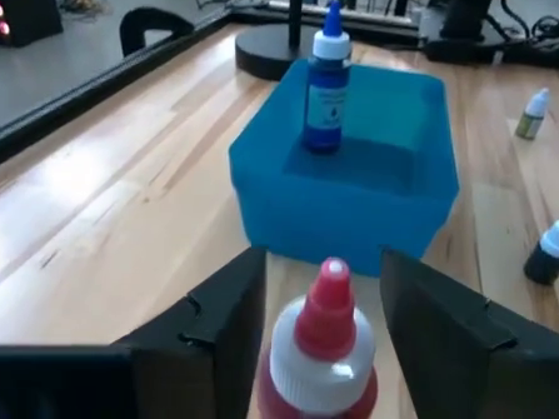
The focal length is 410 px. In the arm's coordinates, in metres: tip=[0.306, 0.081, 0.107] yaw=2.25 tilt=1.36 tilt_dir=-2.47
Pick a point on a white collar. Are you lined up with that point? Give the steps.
White collar: at (314, 375)
Where the gripper would land, going straight down: below the picture
Error right in the picture: about -0.005 m
Error up in the picture: about -0.023 m, after correcting for the viewing angle (in raw pixels, the point is above the landing spot)
Picture right, in the arm's axes = (cos(yaw), sin(yaw)) = (cos(2.25), sin(2.25)) = (-0.628, 0.778)
Picture up, in the arm's axes = (-sin(yaw), cos(yaw)) = (-0.778, -0.628)
Move = error right * picture right + error up * picture up = -0.005 * (-0.628, 0.778) + (-0.023) * (-0.778, -0.628) = (0.021, 0.011) m
Target = tip + move = (0.306, 0.081) + (0.021, 0.011) = (0.327, 0.092) m
Length of the move = sqrt(0.021^2 + 0.011^2) = 0.024 m
Lined up (within 0.02 m)? 0.024 >= 0.02, so no
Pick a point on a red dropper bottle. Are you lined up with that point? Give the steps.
Red dropper bottle: at (322, 352)
Where the gripper would land, going straight down: below the picture
Error right in the picture: about -0.004 m
Error up in the picture: about -0.020 m, after correcting for the viewing angle (in raw pixels, the point is above the landing spot)
Picture right, in the arm's axes = (cos(yaw), sin(yaw)) = (cos(2.25), sin(2.25)) = (-0.628, 0.778)
Picture up, in the arm's axes = (-sin(yaw), cos(yaw)) = (-0.778, -0.628)
Move = error right * picture right + error up * picture up = -0.004 * (-0.628, 0.778) + (-0.020) * (-0.778, -0.628) = (0.018, 0.009) m
Target = tip + move = (0.306, 0.081) + (0.018, 0.009) = (0.324, 0.090) m
Length of the move = sqrt(0.018^2 + 0.009^2) = 0.02012 m
Lined up (within 0.02 m)? 0.02012 >= 0.02, so no
